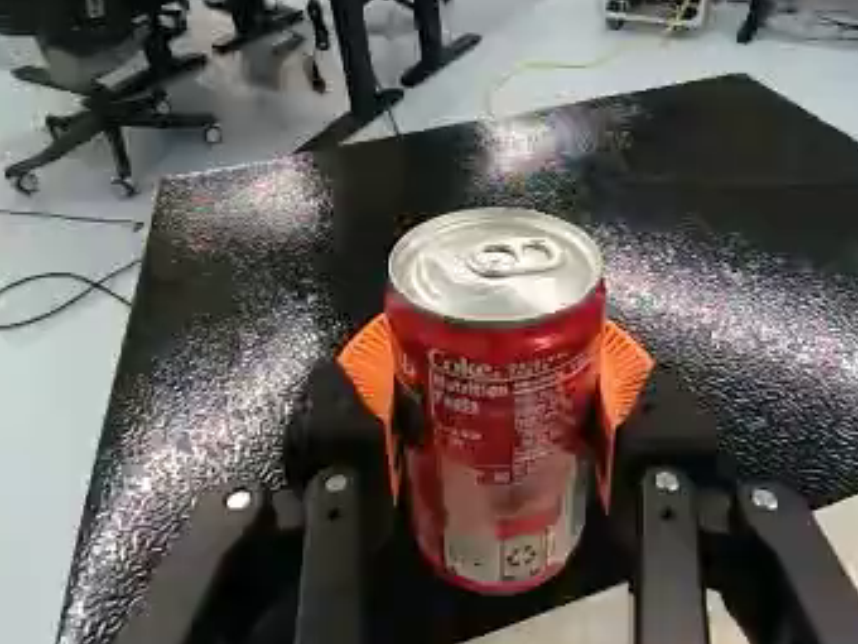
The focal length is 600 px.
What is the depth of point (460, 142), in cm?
43.4
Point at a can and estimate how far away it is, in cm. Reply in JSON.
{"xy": [493, 301], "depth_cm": 14.7}
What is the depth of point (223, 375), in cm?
26.9
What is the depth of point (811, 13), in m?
3.045
